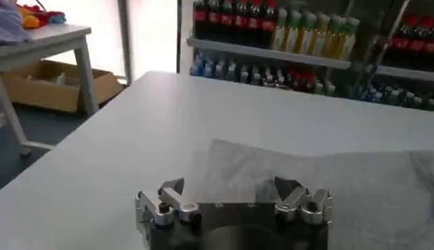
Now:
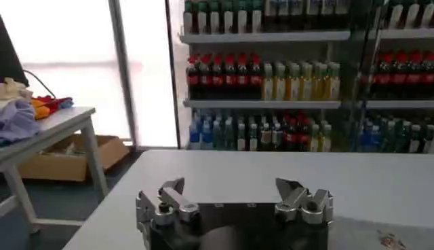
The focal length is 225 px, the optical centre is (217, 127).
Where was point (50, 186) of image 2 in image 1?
[40, 113]
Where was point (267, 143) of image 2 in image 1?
hidden
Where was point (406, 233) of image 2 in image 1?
[411, 171]
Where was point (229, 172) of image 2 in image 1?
[237, 101]
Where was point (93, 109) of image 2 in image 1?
[88, 29]
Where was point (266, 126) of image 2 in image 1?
[270, 77]
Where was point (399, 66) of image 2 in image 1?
[420, 32]
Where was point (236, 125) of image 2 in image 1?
[239, 72]
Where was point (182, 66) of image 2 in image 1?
[190, 1]
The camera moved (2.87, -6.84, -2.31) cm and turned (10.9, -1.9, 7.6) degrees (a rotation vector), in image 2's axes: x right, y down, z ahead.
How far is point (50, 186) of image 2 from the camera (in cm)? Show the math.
Match in image 1: (40, 113)
Lens distortion: small
Without the rotation = (40, 113) rotated by (-10.9, 1.9, -7.6) degrees = (52, 179)
Disparity in y = 179 - 186 = -7 px, too small to triangulate
Depth by eye ≈ 175.9 cm
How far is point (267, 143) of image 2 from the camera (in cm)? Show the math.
Match in image 1: hidden, so can't triangulate
Depth by eye ≈ 135.9 cm
